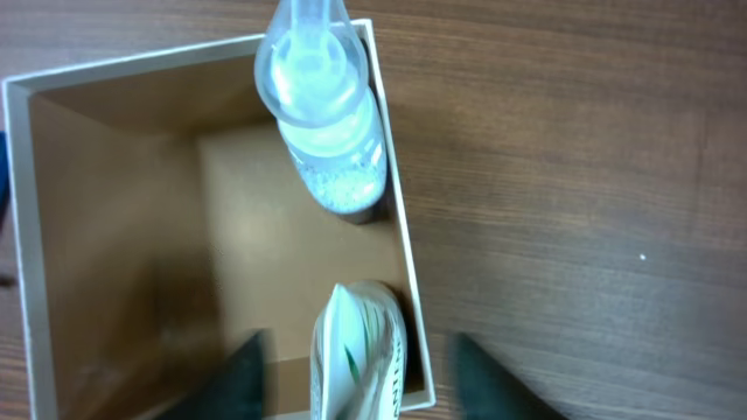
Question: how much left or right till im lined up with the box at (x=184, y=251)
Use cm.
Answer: About 13.7 cm to the left, I think.

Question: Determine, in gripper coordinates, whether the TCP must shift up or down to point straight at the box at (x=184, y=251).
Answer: It's down.

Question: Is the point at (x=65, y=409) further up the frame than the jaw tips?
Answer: No.

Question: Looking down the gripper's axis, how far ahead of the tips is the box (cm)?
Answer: That'd be 16.6 cm.

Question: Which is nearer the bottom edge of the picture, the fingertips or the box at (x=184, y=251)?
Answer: The fingertips are nearer the bottom of the picture than the box at (x=184, y=251).

